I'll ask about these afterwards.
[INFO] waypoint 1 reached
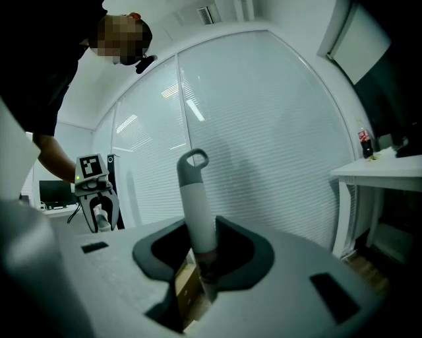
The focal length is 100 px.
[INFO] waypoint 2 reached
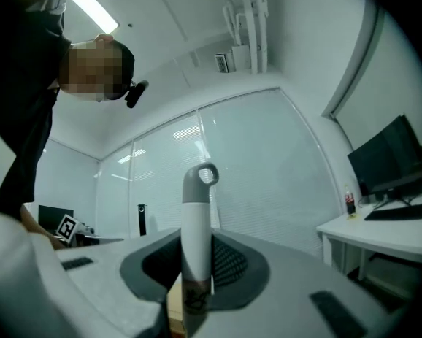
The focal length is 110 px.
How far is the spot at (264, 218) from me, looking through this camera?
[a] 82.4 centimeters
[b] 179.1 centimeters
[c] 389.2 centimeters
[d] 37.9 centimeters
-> a
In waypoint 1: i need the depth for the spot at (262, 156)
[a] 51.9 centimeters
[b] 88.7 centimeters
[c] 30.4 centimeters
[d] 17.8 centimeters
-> a
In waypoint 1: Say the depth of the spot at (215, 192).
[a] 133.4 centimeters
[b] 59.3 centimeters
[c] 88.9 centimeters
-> b
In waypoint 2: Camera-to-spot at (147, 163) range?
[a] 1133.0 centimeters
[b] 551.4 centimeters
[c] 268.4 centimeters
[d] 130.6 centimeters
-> d
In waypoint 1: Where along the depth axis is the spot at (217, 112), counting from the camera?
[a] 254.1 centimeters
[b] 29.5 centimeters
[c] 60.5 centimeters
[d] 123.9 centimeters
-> c
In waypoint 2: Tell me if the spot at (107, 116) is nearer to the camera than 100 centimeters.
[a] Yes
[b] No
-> b
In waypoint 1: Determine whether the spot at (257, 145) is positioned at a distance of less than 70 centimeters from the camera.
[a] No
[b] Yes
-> b
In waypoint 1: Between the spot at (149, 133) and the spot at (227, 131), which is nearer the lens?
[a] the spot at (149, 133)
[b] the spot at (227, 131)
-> b
